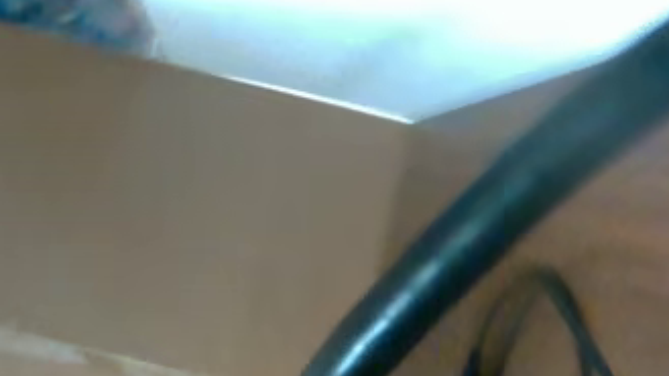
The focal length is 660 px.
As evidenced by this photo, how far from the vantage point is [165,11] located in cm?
62.2

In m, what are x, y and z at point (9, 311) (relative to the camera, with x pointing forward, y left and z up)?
(0.816, 0.429, -0.164)

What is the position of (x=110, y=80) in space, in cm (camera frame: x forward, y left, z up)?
(84.1, 29.4, 14.3)

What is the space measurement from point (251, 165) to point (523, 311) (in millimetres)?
470

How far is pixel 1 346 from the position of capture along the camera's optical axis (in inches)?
32.03

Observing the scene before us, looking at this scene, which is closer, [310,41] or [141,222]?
[310,41]

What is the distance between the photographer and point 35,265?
823mm

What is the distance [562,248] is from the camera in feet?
1.584

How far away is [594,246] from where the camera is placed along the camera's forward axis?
446 millimetres

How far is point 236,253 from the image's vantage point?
88.5 centimetres

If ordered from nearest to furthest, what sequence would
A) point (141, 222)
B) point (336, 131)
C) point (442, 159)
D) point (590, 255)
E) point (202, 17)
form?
point (590, 255)
point (202, 17)
point (442, 159)
point (141, 222)
point (336, 131)

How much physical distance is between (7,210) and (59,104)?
0.156 meters

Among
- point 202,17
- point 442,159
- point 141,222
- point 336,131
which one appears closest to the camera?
point 202,17

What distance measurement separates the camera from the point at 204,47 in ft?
2.417

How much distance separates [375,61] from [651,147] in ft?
1.031

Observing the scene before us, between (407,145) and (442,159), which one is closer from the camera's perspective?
(442,159)

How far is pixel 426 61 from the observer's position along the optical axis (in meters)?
0.644

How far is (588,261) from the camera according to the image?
0.446m

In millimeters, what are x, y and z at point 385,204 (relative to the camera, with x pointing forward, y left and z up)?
(931, -67, -23)

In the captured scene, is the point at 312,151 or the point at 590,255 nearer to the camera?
the point at 590,255

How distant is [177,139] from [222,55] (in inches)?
5.99

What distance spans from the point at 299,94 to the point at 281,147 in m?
0.075

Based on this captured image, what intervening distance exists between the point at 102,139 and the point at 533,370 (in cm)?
60.4
